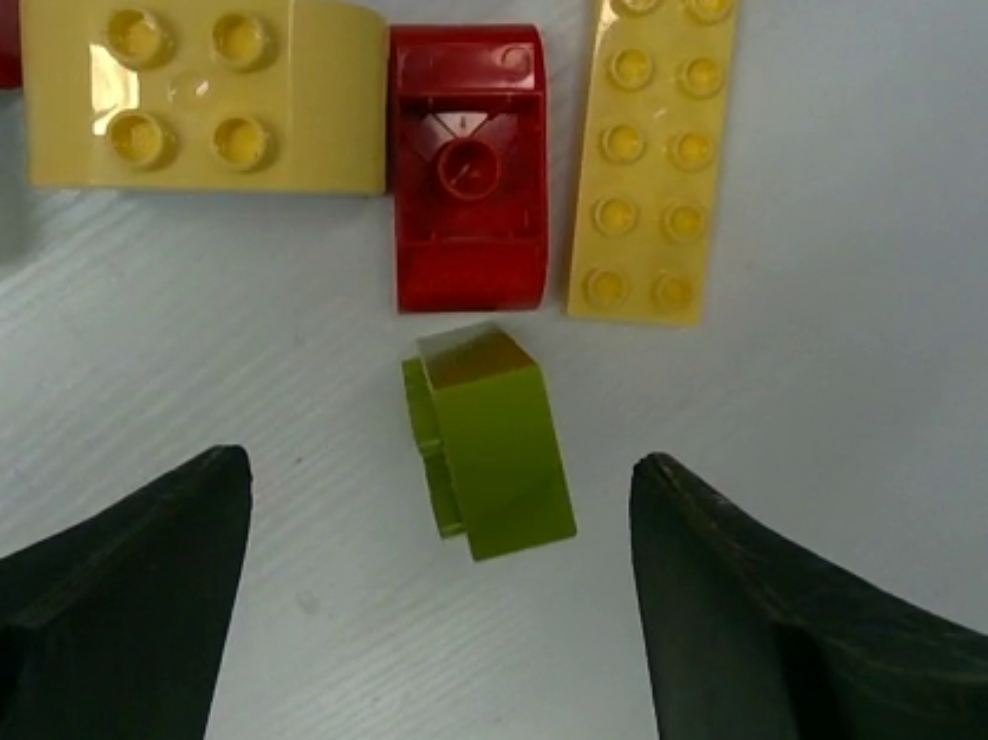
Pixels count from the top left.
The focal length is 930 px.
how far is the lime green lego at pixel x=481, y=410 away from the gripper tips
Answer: The fingertips are 1.4 cm from the lime green lego at pixel x=481, y=410.
